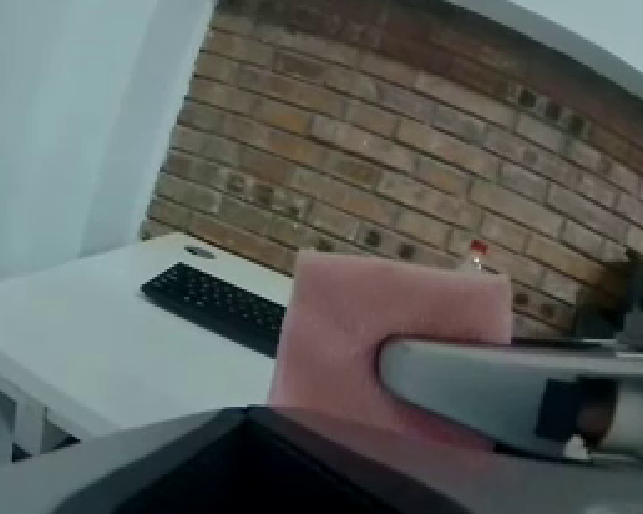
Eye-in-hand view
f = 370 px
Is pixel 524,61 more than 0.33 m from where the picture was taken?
Yes.
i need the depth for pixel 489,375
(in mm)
127
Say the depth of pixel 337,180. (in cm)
80.1
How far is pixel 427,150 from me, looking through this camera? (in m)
0.791
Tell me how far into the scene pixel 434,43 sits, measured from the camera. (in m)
0.753
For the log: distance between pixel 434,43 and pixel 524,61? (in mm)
210
